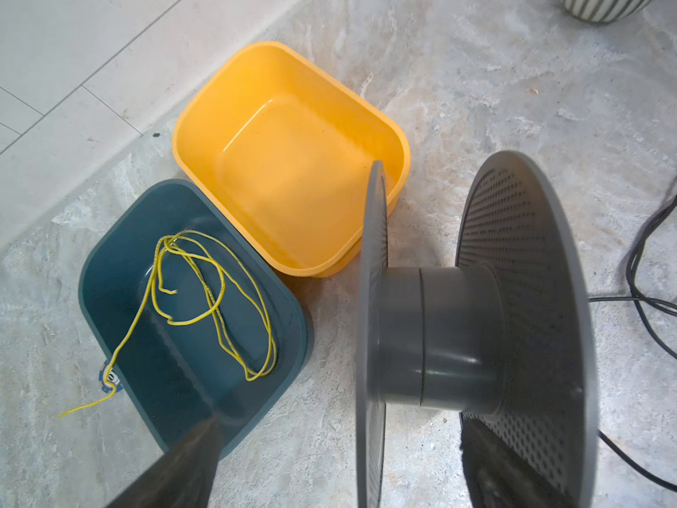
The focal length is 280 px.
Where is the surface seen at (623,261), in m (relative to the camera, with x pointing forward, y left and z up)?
(0.252, -0.254, -0.007)

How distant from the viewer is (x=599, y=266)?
0.26m

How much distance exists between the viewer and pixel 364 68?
365 millimetres

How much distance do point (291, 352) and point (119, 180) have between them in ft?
1.13

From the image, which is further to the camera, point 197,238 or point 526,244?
point 197,238

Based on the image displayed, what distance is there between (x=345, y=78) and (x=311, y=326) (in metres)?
0.29

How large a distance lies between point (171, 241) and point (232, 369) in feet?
0.48

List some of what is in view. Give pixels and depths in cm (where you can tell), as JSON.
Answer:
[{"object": "yellow bin", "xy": [193, 144], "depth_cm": 33.4}, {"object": "grey spool", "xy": [438, 339], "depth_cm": 13.7}, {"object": "dark blue bin", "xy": [95, 282], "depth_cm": 30.2}, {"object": "yellow-green cord", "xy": [210, 299]}]

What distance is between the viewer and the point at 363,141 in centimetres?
31.7

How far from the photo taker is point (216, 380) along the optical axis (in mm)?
298

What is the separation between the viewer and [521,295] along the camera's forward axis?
11.4 cm

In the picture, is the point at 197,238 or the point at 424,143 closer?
the point at 424,143

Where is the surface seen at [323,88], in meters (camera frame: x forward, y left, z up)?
(0.303, 0.016, 0.159)

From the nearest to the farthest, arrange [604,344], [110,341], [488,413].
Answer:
[488,413]
[604,344]
[110,341]

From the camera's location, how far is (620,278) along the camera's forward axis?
249mm

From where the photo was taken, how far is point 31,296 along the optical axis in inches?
15.39

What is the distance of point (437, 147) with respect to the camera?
1.043 feet

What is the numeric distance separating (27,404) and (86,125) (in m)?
0.35
